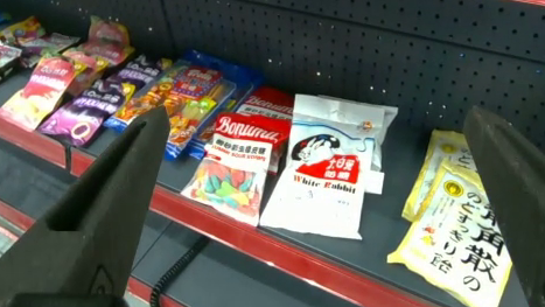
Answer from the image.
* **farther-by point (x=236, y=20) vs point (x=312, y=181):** 0.135 meters
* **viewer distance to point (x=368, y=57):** 0.606 meters
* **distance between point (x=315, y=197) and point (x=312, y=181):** 0.024 meters
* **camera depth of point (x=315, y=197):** 0.533 meters
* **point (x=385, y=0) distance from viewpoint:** 0.530 meters
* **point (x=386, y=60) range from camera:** 0.594 meters
